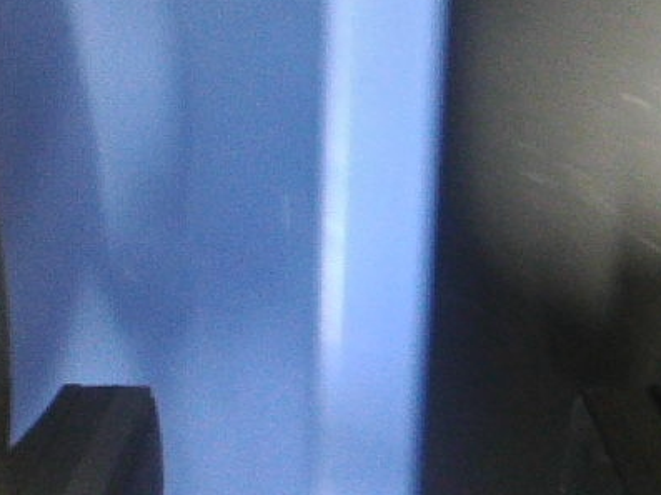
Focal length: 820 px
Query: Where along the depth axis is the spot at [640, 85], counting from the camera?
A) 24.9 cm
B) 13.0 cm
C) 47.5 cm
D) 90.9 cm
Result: B
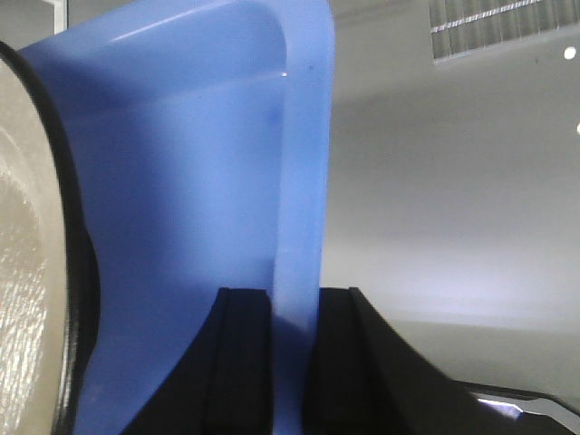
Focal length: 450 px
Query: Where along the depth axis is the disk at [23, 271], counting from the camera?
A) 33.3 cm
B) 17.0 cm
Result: B
